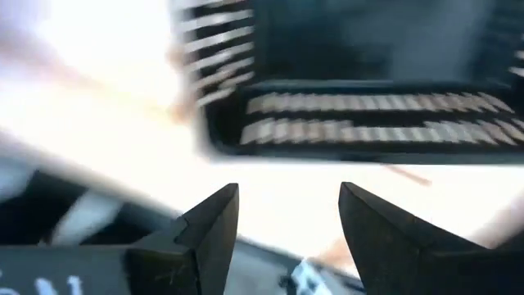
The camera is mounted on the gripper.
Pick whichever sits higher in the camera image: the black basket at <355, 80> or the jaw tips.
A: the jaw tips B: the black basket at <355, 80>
B
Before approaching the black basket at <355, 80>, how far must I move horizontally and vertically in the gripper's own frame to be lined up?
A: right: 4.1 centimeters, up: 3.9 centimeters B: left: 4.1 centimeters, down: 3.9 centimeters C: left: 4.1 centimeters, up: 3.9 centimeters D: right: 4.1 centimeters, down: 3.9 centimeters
A
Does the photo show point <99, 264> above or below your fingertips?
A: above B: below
B
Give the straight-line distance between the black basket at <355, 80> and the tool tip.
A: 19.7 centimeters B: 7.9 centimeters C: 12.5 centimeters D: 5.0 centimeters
B
